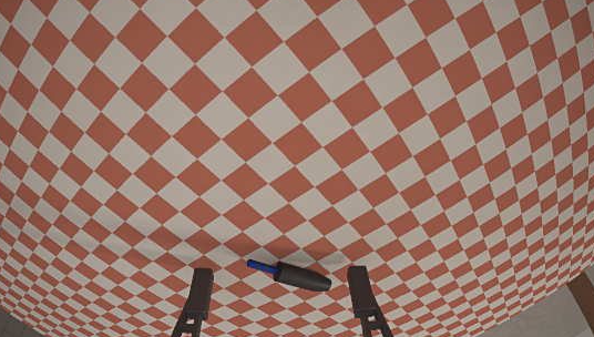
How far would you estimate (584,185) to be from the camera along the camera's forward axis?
5.05 inches

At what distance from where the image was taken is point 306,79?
93 mm

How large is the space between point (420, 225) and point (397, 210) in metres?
0.016

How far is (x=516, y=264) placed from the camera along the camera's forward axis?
16.0 cm

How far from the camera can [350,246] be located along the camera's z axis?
0.136 meters

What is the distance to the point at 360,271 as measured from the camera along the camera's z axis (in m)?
0.132

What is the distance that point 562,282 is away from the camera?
0.187 meters

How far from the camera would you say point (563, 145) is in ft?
0.369

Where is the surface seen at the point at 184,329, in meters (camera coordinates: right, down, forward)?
(-0.042, 0.061, 0.109)

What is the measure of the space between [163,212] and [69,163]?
42 mm

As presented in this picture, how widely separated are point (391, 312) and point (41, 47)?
8.16 inches

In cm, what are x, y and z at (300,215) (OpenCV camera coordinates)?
(0.2, 1.8, 12.4)

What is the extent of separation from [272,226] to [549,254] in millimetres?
176

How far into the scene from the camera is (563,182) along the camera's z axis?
12.5cm

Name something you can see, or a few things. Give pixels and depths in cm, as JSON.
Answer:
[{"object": "plug", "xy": [294, 275], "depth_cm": 13.3}]
